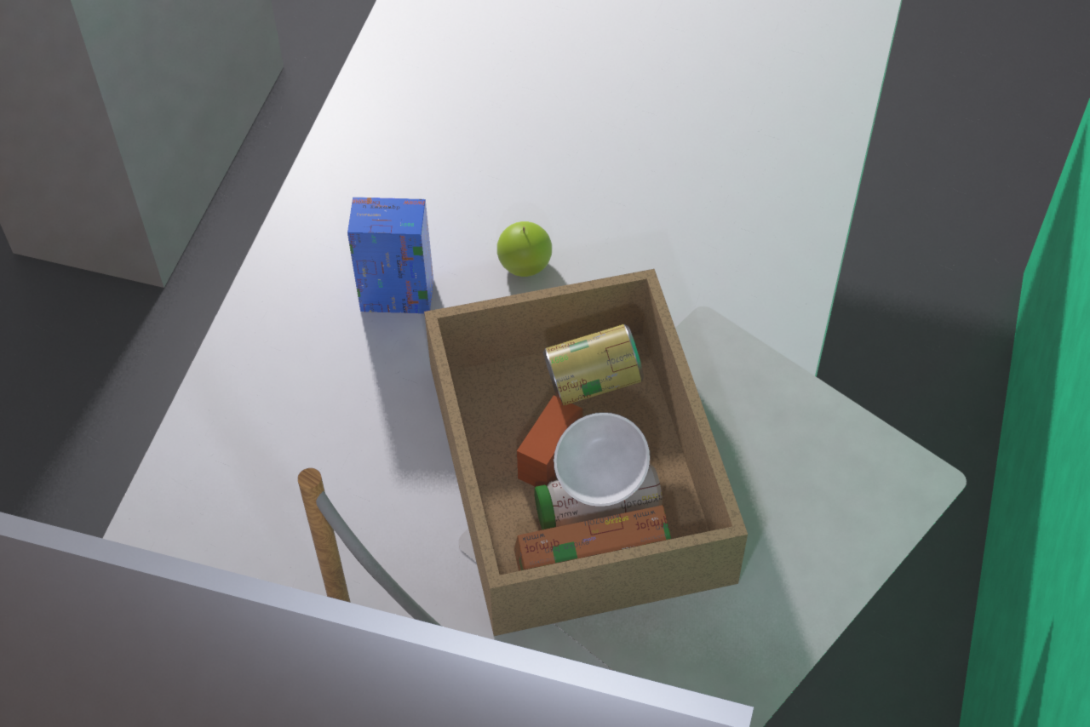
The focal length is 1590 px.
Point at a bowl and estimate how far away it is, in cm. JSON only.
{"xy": [601, 459], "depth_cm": 192.4}
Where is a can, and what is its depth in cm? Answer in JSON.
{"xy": [593, 364], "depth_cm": 192.9}
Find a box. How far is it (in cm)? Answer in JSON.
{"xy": [591, 538], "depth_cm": 184.4}
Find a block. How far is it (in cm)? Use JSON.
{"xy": [545, 443], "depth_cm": 195.0}
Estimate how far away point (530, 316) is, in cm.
204.0
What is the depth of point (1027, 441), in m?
2.573
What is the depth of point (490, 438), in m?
2.032
